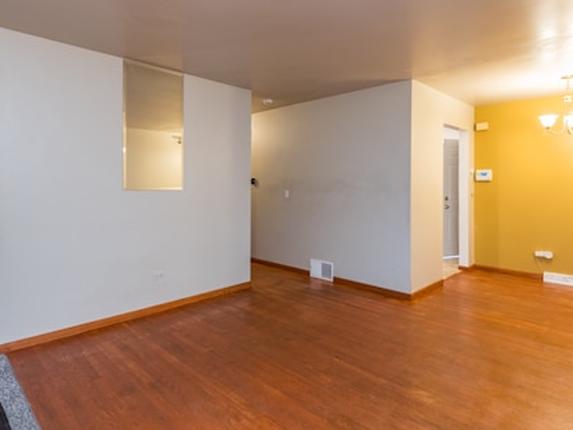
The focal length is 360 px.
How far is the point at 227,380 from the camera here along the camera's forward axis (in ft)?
8.46

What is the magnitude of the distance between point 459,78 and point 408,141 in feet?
3.01

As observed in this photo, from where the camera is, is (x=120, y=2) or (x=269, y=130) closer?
(x=120, y=2)

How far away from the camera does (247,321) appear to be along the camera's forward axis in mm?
3638

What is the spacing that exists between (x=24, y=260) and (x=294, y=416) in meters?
2.44

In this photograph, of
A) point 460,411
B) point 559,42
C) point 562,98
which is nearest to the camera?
point 460,411

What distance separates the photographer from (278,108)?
18.3 ft

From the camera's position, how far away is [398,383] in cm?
253

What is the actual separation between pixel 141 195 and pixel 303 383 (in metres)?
2.35

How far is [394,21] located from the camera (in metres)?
2.58

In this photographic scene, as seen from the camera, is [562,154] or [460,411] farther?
[562,154]

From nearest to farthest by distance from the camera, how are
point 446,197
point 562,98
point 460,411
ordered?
point 460,411, point 562,98, point 446,197

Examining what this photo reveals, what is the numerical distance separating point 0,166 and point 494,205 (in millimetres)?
5977

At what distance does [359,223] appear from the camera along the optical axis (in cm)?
471

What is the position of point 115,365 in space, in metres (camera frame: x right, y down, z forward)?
(-1.25, 1.09, 2.80)

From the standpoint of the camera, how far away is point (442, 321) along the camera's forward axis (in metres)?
3.63

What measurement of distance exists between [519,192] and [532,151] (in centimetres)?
61

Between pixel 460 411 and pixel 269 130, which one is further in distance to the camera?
pixel 269 130

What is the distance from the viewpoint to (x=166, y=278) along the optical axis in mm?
3943

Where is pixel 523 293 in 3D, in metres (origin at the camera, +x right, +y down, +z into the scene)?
(2.90, 0.94, 4.50)

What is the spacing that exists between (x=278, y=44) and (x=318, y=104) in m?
2.06

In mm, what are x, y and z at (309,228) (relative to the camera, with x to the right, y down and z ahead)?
(345, 179, 5296)

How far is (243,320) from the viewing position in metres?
3.67
